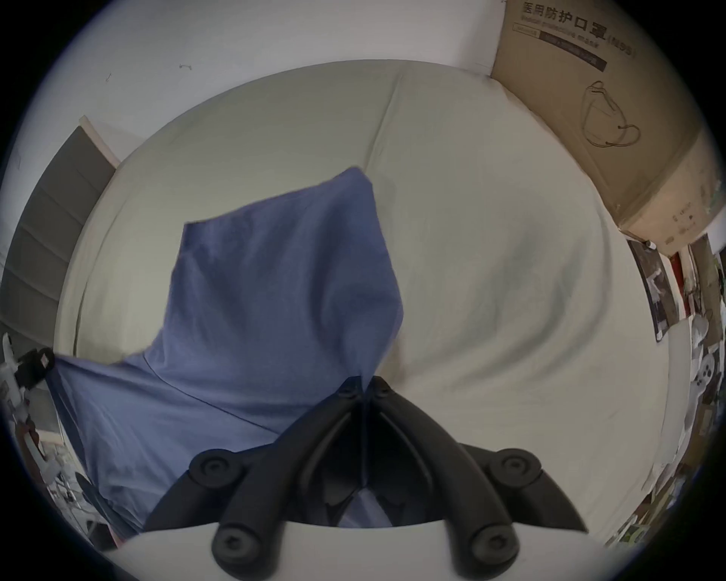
(1) Along the viewing direction, how far away is the spot at 518,192?
a: 3.2in
b: 6.2in
Solution: b
(2) Give the depth of the spot at 335,171 relative to the camera.
a: 12.7in
b: 6.7in
Solution: b
(3) Which is further into the scene, the spot at 366,149 or the spot at 309,105?
a: the spot at 366,149
b: the spot at 309,105
Solution: b
